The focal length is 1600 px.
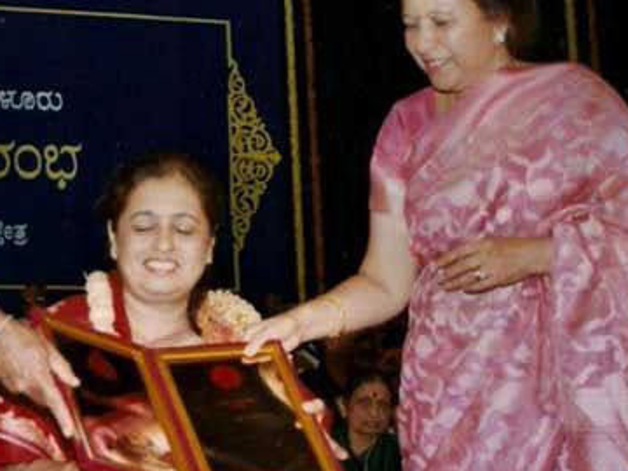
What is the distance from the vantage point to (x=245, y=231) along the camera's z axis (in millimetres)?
3622

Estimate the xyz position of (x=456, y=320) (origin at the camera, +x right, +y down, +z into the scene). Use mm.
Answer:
(265, 158, 2983)

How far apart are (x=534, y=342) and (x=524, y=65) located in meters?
0.55

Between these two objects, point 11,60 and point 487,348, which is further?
point 11,60

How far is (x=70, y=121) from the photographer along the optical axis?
3598 millimetres

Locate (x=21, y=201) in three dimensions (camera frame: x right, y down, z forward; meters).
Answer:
(-0.64, -0.07, 3.51)

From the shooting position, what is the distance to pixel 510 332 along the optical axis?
2982 mm

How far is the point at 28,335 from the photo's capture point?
2.53 m

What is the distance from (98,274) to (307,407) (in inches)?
17.6

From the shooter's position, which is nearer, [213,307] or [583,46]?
[213,307]

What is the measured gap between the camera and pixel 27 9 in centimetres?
361

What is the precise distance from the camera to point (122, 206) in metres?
2.85

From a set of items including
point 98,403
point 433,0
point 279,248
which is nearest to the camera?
point 98,403

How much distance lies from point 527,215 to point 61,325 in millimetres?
938

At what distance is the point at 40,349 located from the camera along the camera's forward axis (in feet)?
8.34

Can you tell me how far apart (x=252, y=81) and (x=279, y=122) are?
118 millimetres

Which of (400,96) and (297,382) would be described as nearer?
(297,382)

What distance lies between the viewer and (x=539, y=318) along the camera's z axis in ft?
9.85

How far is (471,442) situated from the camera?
2.93 meters

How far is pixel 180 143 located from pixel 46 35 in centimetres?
39

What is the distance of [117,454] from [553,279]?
0.93 meters

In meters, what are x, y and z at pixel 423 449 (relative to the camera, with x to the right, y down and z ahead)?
(0.20, 0.40, 2.98)

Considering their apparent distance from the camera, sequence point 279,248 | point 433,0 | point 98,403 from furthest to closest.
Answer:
point 279,248 > point 433,0 > point 98,403
